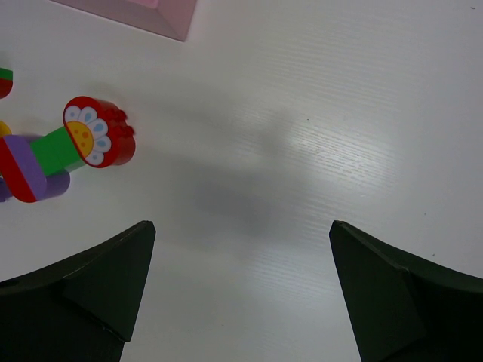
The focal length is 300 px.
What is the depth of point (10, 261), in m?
0.310
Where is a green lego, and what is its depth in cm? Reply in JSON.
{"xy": [54, 150], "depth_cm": 25.6}
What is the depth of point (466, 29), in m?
0.242
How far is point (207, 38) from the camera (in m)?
0.260
